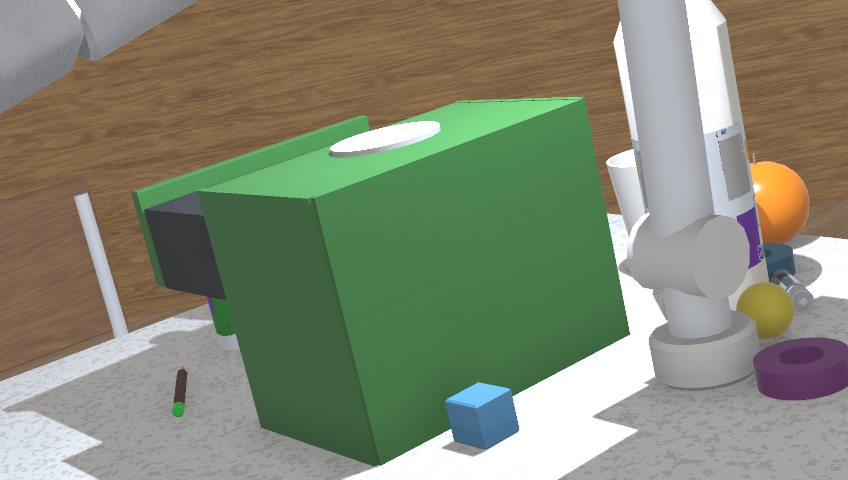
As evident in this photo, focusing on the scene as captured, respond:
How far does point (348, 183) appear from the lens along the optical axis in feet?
2.992

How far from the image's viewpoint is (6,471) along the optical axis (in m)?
1.096

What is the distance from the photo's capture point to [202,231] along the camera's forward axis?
1057 mm

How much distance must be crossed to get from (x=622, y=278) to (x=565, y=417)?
308mm

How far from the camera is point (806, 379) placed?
882 millimetres

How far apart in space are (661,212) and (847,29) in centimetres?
349.7

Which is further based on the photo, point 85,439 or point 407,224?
point 85,439

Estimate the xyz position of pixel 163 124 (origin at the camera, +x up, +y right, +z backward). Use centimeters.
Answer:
(40.5, -91.2, -465.4)

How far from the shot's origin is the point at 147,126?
4.667 m

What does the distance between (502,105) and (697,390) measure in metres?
0.293

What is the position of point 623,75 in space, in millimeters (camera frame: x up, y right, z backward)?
(128, 156, -1037)

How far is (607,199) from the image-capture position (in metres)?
4.450

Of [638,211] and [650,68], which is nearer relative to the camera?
[650,68]

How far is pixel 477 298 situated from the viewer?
98.1 cm

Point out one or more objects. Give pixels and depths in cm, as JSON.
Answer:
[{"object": "pencil", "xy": [180, 393], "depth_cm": 116.1}, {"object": "ball", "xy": [767, 308], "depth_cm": 98.3}]

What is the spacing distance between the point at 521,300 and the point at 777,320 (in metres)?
0.190

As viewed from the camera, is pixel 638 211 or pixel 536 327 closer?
pixel 536 327

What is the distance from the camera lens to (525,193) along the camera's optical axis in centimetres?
100.3
